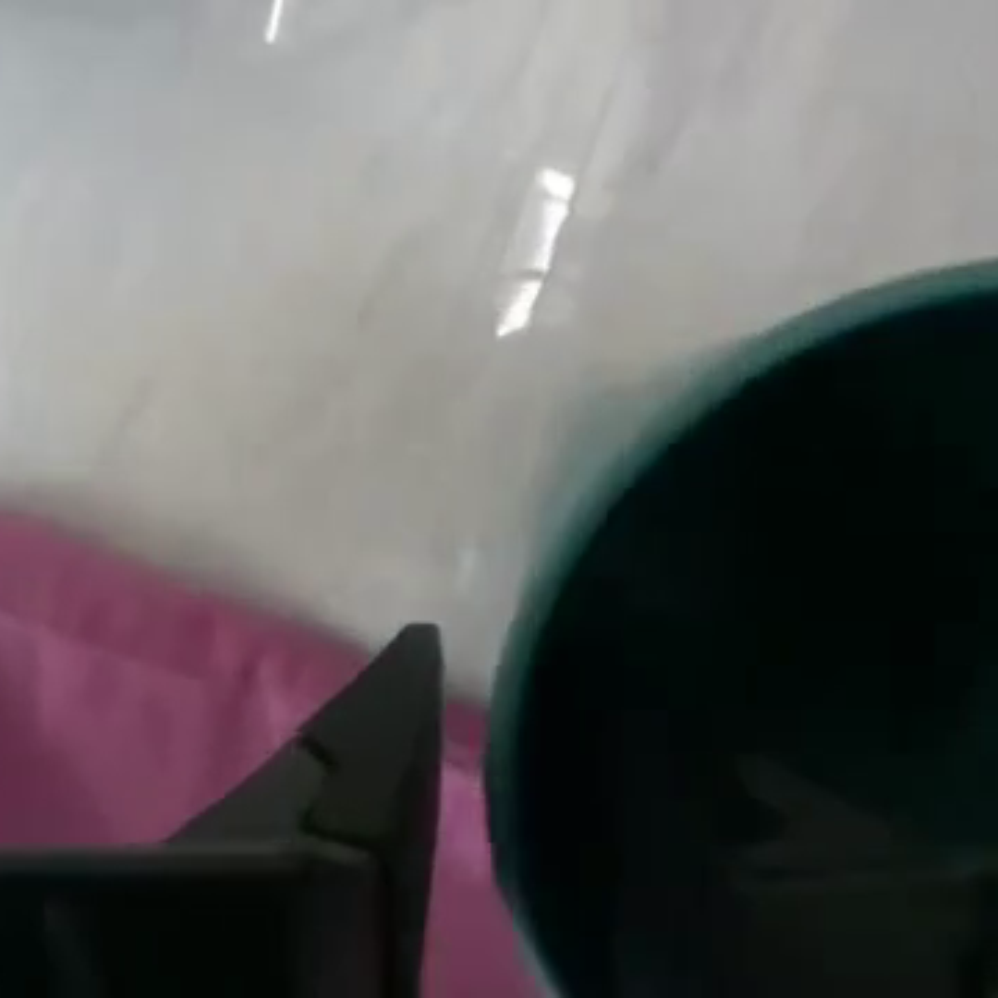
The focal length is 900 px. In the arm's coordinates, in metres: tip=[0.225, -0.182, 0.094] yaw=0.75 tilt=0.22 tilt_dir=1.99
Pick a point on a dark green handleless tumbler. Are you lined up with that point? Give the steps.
Dark green handleless tumbler: pixel (902, 594)
Where the gripper would land: (428, 536)
Offset right in the image ~ 0.067 m
Offset up in the image ~ 0.002 m
Image right, in the arm's axes = (cos(yaw), sin(yaw)) = (cos(0.75), sin(0.75)) = (0.732, 0.682)
Image up, in the arm's axes = (-sin(yaw), cos(yaw)) = (-0.682, 0.732)
Move = offset right * image right + offset up * image up = 0.067 * (0.732, 0.682) + 0.002 * (-0.682, 0.732) = (0.048, 0.047) m
Goal = tip + move = (0.225, -0.182) + (0.048, 0.047) = (0.273, -0.135) m
Distance to move = sqrt(0.048**2 + 0.047**2) = 0.067 m
Lined up (within 0.02 m)? 0.067 >= 0.02, so no
